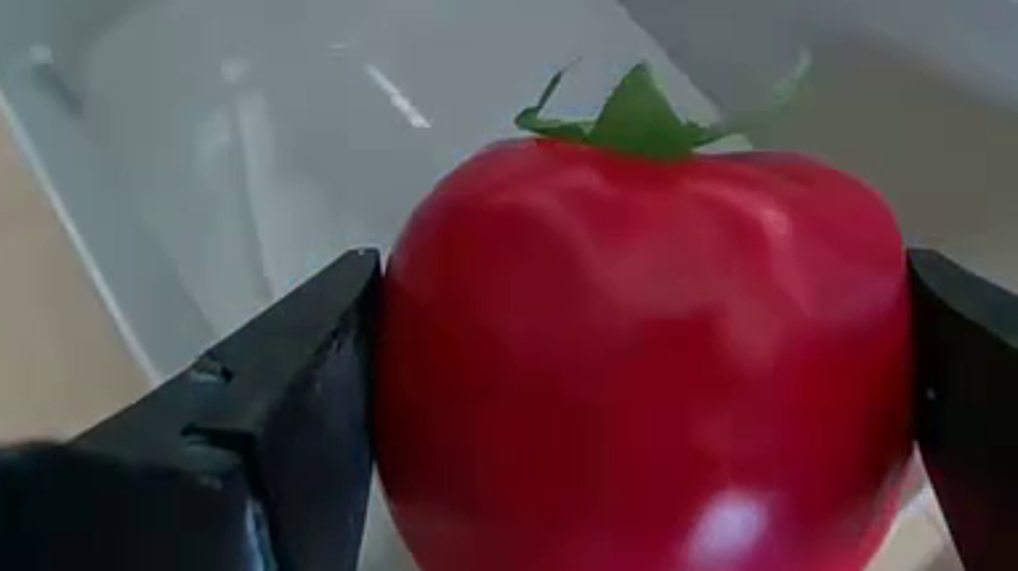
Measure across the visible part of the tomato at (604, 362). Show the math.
Physical span ≈ 5.6 cm
Edge pixels: (376, 362), (910, 362)
Span in the image = 910 - 376 = 534 px
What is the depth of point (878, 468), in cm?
8.6
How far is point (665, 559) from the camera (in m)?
0.078
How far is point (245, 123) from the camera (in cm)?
18.7
